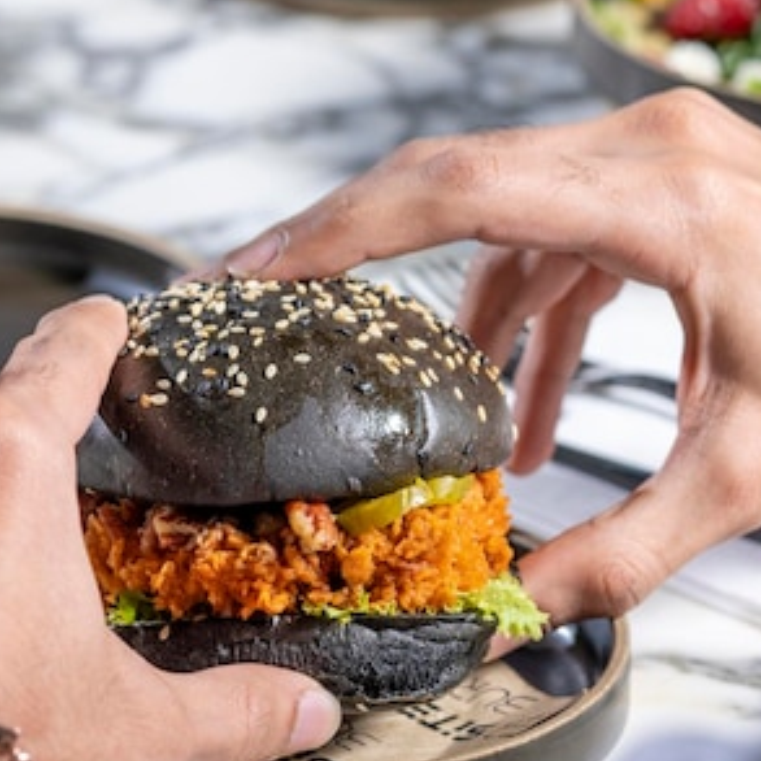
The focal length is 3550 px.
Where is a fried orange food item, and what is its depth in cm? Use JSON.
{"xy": [297, 554], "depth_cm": 77.5}
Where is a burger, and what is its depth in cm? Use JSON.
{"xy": [302, 486], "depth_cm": 76.9}
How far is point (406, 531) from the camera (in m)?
0.79
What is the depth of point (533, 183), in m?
0.82
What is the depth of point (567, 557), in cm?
79.8
